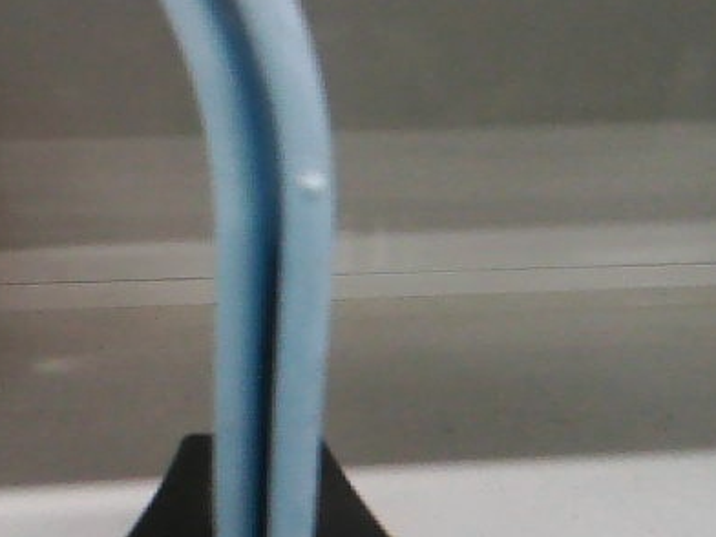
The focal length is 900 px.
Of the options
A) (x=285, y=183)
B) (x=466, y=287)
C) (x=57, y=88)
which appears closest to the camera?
(x=285, y=183)

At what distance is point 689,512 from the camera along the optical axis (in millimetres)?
455

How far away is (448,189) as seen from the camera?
2.123 feet

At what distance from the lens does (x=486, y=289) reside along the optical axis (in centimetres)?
65.9

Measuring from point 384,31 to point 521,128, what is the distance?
120mm

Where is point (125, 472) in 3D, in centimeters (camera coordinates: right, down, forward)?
(-12.1, 10.6, 45.9)

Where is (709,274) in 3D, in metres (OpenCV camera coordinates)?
(0.252, 0.005, 0.693)

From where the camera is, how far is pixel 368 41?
590mm

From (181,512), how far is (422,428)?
1.384 feet

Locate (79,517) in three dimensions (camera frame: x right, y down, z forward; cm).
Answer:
(-13.5, 12.1, 42.6)

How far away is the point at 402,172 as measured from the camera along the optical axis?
2.084ft

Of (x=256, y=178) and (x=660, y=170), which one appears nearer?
(x=256, y=178)

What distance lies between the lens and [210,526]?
8.8cm

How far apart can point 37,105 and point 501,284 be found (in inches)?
13.64

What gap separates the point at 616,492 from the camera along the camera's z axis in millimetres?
465

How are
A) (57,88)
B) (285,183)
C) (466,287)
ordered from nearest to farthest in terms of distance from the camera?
1. (285,183)
2. (57,88)
3. (466,287)

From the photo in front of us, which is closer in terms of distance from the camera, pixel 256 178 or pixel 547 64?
pixel 256 178

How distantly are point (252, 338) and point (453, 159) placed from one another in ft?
1.859

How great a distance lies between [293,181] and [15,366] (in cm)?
51.3

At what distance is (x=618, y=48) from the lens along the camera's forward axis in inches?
24.60

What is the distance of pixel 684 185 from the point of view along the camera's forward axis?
0.679 meters

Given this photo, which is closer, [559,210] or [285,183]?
[285,183]

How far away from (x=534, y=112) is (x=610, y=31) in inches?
2.71
